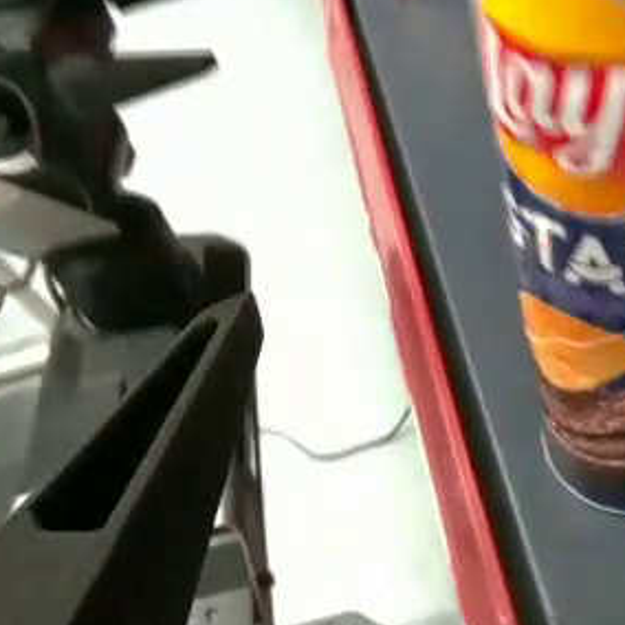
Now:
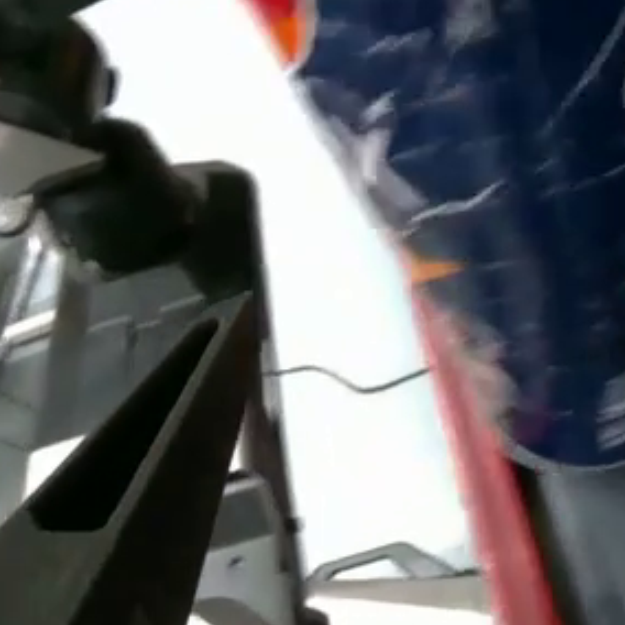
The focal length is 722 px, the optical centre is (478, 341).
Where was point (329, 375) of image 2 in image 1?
[291, 442]
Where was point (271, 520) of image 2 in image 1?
[246, 572]
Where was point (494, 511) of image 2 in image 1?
[473, 563]
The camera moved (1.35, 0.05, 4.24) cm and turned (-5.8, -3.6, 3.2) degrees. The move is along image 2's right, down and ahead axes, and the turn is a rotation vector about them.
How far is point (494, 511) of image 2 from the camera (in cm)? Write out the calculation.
In image 1: (473, 563)
Lens distortion: small
Without the rotation = (473, 563) rotated by (5.8, 3.6, -3.2) degrees = (528, 484)
Shift in x = 528 − 494 = 34 px
Pixels from centre = 528 − 478 = 50 px
Depth = (focal length × move right − pixels from centre × move ahead) / shift = (722 × 1.35 − 50 × 4.24) / 34 = (974.7 − 212) / 34 = 762.7 / 34 = 22.4 cm
